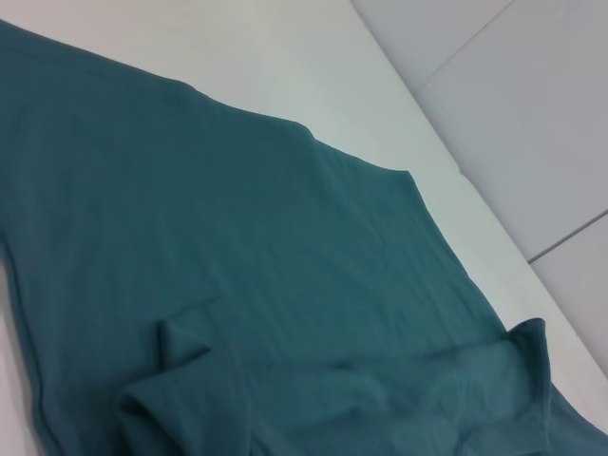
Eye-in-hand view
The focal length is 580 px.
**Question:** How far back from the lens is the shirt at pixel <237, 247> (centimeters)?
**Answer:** 36.2 centimeters

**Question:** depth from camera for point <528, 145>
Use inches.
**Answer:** 37.3 inches

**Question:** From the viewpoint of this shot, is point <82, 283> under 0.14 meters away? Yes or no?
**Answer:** no

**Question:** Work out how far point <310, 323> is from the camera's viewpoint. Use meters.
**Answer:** 0.369 meters

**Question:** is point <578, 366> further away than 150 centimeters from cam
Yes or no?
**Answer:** no

